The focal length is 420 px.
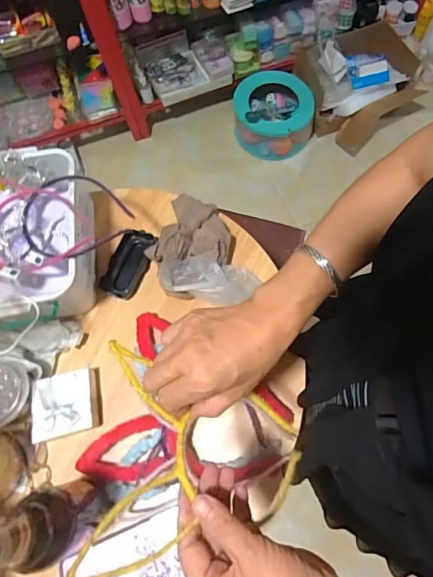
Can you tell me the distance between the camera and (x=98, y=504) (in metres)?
0.574

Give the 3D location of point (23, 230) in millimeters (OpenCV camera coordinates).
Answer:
(-253, -84, 590)

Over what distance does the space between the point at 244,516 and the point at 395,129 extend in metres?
1.515

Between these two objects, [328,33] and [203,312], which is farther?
[328,33]

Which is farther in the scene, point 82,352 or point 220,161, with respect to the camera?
point 220,161

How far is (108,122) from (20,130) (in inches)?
10.67

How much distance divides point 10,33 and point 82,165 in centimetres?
51.0

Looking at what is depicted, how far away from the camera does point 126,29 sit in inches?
45.21

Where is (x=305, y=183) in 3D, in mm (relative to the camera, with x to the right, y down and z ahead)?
(325, -385, 1456)

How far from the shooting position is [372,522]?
0.459 metres

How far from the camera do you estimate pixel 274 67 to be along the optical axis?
4.645 feet

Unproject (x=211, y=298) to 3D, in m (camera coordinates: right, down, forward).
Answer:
(-0.004, 0.008, 0.596)

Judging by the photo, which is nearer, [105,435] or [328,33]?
[105,435]

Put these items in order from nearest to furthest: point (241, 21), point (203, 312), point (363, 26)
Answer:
point (203, 312) → point (241, 21) → point (363, 26)

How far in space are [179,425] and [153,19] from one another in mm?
1185

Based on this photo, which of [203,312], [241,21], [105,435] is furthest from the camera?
[241,21]

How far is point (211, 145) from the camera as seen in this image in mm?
1485

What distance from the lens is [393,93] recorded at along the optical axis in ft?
4.558

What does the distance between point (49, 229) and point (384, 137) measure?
1.330m

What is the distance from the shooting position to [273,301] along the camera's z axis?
0.369 m

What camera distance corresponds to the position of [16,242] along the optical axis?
61.3 centimetres

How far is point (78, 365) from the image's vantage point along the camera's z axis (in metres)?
0.666

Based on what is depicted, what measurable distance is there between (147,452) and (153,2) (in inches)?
44.37
